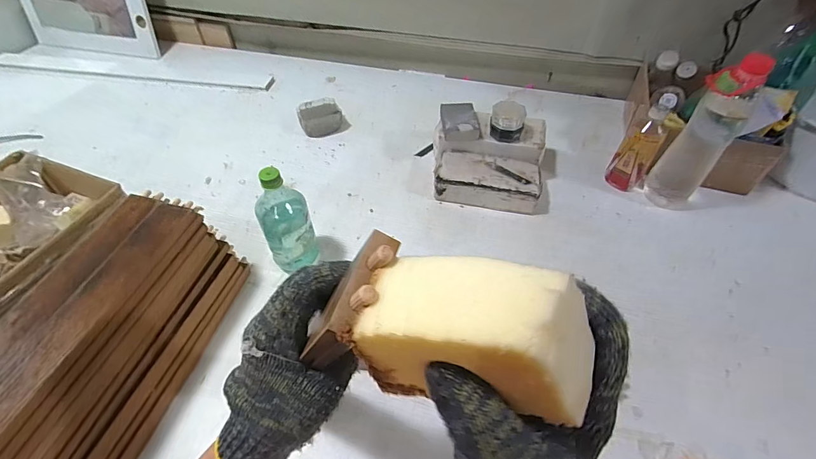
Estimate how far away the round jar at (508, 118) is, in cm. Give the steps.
Opposite edges: (508, 99), (508, 143)
Real span: about 8.7 cm
Apparent span = 143 - 99 = 44 px
Focal length: about 390 px
Depth = focal length * real span / apparent span = 390 * 8.7 / 44 = 77.1 cm
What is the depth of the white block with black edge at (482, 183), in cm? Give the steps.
Opposite edges: (434, 174), (542, 189)
Real span: about 22.7 cm
Apparent span = sqrt((542 - 434)^2 + (189 - 174)^2) = 109 px
Depth = focal length * real span / apparent span = 390 * 22.7 / 109 = 81.2 cm
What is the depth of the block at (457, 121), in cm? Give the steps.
Opposite edges: (440, 121), (479, 122)
Real span: about 8.2 cm
Apparent span = sqrt((479 - 440)^2 + (122 - 121)^2) = 39 px
Depth = focal length * real span / apparent span = 390 * 8.2 / 39 = 82.0 cm
